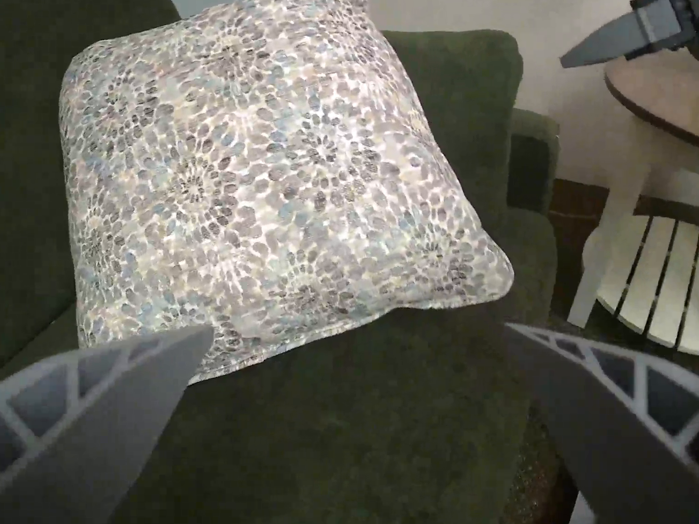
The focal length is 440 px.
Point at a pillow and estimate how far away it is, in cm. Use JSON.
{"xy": [265, 191], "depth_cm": 37.0}
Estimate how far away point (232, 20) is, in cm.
41.5
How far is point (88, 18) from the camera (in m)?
0.597
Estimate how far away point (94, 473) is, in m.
0.071
